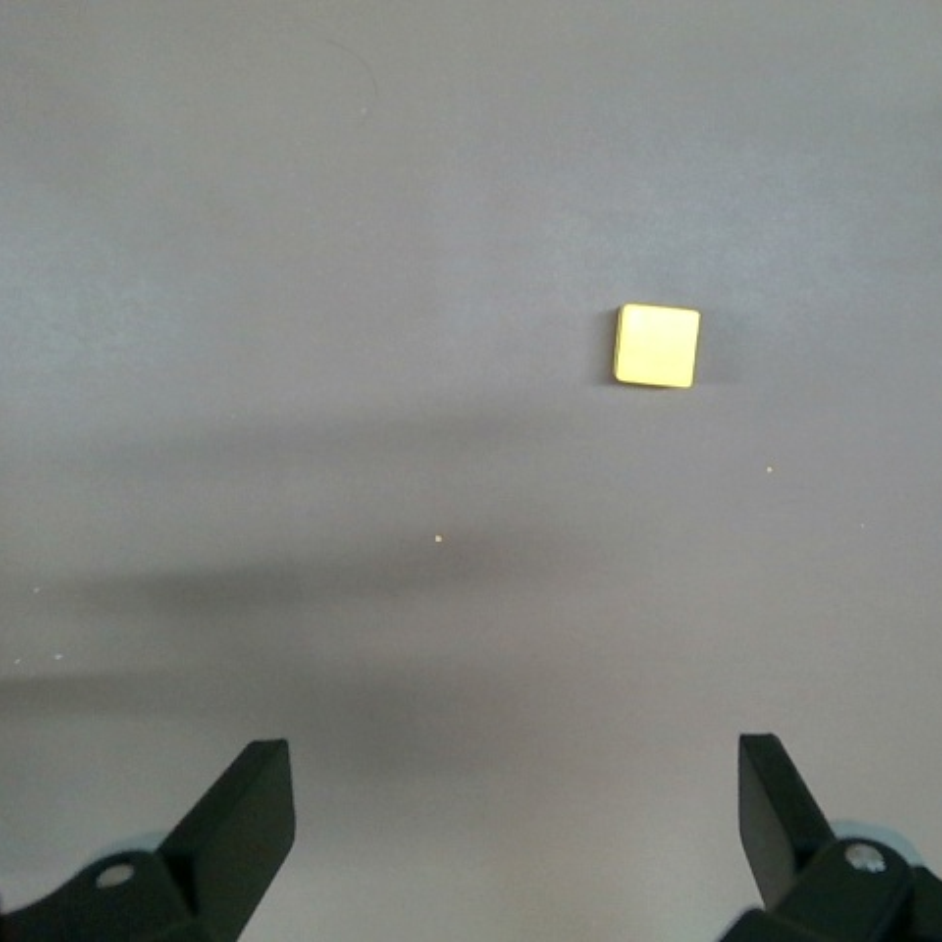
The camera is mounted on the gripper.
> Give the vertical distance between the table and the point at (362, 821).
Its height is 0 mm.
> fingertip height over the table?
I'd estimate 393 mm.
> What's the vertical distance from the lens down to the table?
The camera is at 542 mm.
